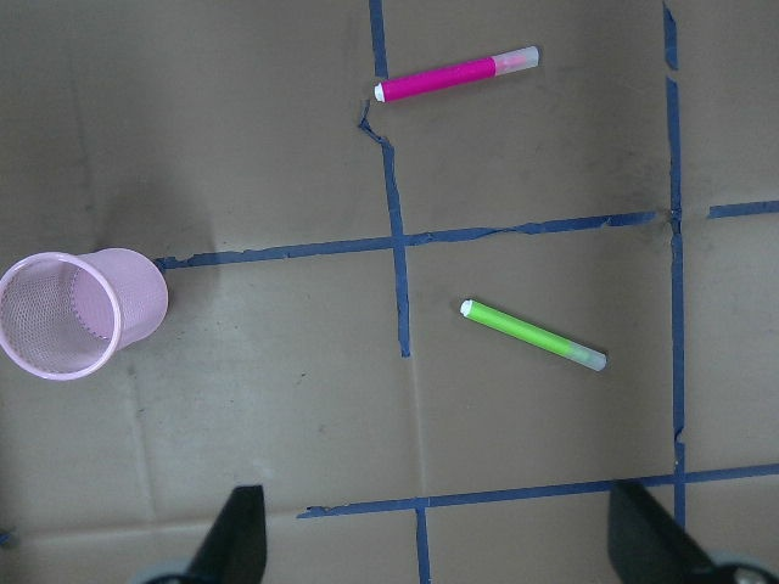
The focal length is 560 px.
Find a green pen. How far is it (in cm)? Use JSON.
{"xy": [475, 310], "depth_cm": 47.9}
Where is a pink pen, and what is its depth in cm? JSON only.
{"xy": [391, 90], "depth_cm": 45.5}
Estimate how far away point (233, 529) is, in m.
0.12
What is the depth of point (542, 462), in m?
0.51
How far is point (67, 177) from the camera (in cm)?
47.2
